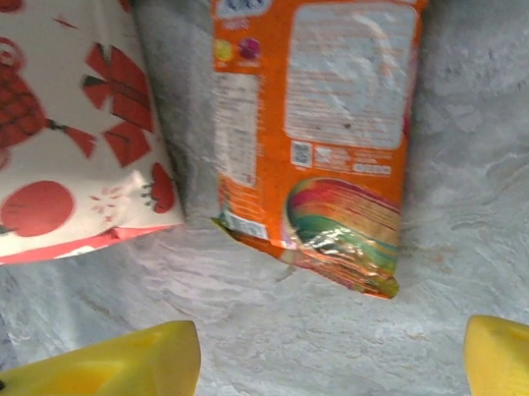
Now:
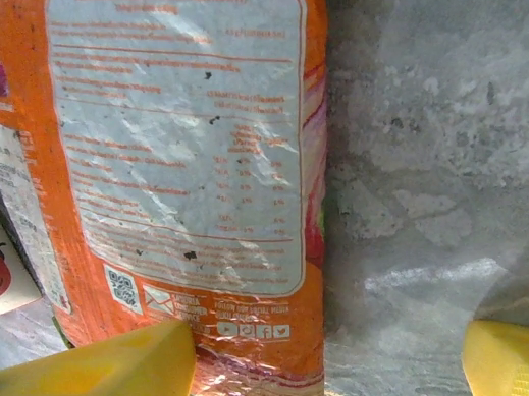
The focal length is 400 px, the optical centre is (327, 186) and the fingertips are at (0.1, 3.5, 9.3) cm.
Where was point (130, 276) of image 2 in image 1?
[309, 143]
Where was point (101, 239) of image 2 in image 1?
[296, 125]
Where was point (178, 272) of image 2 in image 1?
[339, 136]
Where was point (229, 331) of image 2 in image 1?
[360, 169]
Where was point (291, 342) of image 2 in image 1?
[390, 177]
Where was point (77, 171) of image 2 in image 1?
[293, 89]
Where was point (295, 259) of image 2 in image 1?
[398, 129]
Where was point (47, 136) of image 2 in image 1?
[277, 75]
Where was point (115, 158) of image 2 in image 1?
[318, 79]
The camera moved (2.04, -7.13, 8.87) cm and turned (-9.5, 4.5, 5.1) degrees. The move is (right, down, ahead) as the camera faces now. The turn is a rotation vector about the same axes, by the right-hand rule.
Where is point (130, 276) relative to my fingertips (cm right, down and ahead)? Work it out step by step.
In image 1: (309, 143)
Lens distortion: small
Corrected for the turn = (309, 143) rotated by (9.5, -4.5, -5.1) degrees = (269, 77)
Shift in y = 77 − 276 = -199 px
Pixels from centre = 77 − 186 = -109 px
Depth = (focal length × move down − pixels from centre × move ahead) / shift = (400 × (-7.13) − (-109) × 8.87) / (-199) = (-2852 − (-966.83)) / (-199) = -1885.17 / (-199) = 9.5 cm
Right of the camera = (x − centre x) × depth / focal length = (130 − 327) × 9.5 / 400 = -4.7 cm
Down from the camera = (y − centre y) × depth / focal length = (276 − 186) × 9.5 / 400 = 2.1 cm
Offset = (right, down, depth) − fingertips = (-4.7, 2.1, 9.5) − (0.1, 3.5, 9.3) = (-4.8, -1.4, 0.2) cm
If I closed now, would that point be between the fingertips? maybe
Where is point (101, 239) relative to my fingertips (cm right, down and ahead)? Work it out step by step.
In image 1: (296, 125)
Lens distortion: small
Corrected for the turn = (296, 125) rotated by (9.5, -4.5, -5.1) degrees = (254, 58)
Shift in y = 58 − 239 = -181 px
Pixels from centre = 58 − 186 = -128 px
Depth = (focal length × move down − pixels from centre × move ahead) / shift = (400 × (-7.13) − (-128) × 8.87) / (-181) = (-2852 − (-1135.36)) / (-181) = -1716.64 / (-181) = 9.5 cm
Right of the camera = (x − centre x) × depth / focal length = (101 − 327) × 9.5 / 400 = -5.4 cm
Down from the camera = (y − centre y) × depth / focal length = (239 − 186) × 9.5 / 400 = 1.3 cm
Offset = (right, down, depth) − fingertips = (-5.4, 1.3, 9.5) − (0.1, 3.5, 9.3) = (-5.5, -2.2, 0.2) cm
If I closed now, would that point be between the fingertips? no
